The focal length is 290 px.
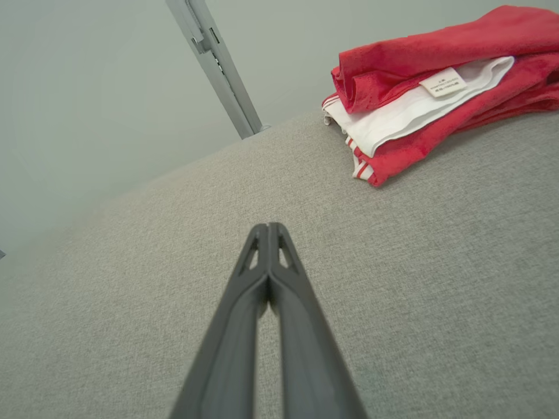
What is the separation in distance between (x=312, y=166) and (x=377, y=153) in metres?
0.08

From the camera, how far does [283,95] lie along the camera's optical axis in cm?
72.5

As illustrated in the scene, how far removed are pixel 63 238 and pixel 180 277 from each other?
12.61 inches

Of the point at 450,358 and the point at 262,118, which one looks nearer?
the point at 450,358

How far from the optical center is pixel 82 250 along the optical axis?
1.205 ft

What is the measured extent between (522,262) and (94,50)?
795 mm

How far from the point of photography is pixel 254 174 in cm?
32.8

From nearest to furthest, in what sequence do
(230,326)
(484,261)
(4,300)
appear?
(230,326)
(484,261)
(4,300)

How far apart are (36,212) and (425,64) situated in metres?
1.05

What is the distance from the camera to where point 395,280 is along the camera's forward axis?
0.18 meters

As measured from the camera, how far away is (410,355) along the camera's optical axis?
0.507 feet

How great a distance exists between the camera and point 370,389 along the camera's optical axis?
151 millimetres

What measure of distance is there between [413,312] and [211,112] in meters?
0.67

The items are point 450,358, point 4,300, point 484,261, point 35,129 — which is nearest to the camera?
point 450,358

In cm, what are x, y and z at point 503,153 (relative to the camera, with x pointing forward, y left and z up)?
(22.0, -16.6, 4.1)

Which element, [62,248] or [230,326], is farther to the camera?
[62,248]

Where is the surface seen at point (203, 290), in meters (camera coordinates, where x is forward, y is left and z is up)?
(0.231, 0.062, -0.066)

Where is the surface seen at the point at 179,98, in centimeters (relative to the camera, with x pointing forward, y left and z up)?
(68.3, 24.5, 27.3)

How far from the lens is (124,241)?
337 millimetres

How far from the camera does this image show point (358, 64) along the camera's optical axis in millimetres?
242

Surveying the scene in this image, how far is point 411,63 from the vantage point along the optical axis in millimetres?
238

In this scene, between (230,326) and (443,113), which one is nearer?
(230,326)

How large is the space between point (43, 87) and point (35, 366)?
0.66 meters
